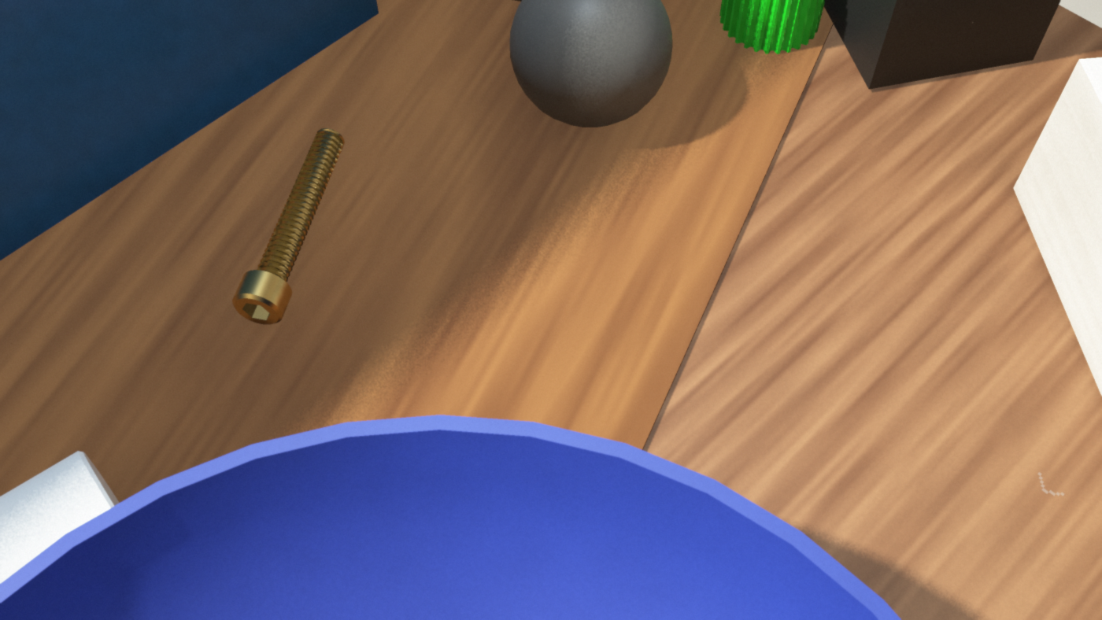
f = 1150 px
<question>From this vantage point, how far off is the bolt located at (288, 236)? Answer in a sentence.</question>
<answer>The bolt located at (288, 236) is at a depth of 11.1 inches.</answer>
<question>How far away does pixel (497, 275) sit from the point where this was shot? Answer in a sentence.</question>
<answer>From the viewpoint of this photo, pixel (497, 275) is 11.3 inches away.</answer>
<question>Find the depth of pixel (199, 455). Answer in a sentence.</question>
<answer>The distance from the camera to pixel (199, 455) comes out to 10.2 inches.</answer>
<question>Of pixel (430, 426) and pixel (28, 197), is the latter farther from the camera? Answer yes or no.</question>
<answer>Yes</answer>
<question>Roughly how far is the bolt located at (288, 236) from pixel (199, 455) in the actual scene? Answer in a sentence.</question>
<answer>A string stretched from the bolt located at (288, 236) to pixel (199, 455) would measure 2.3 inches.</answer>
